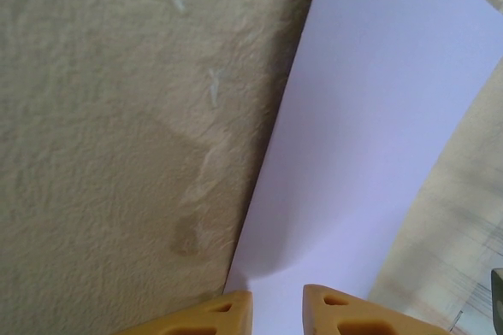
Query: Could you estimate how far the paper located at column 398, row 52 is from the camera (cm)?
Result: 9
Query: In the wrist camera's image, what's the vertical gap between the paper and the gripper's pointing direction (cm)?
Result: up by 6
Query: Which way, and how far, should the hand shift sideways to be centered on the paper (cm)?
Result: right by 3
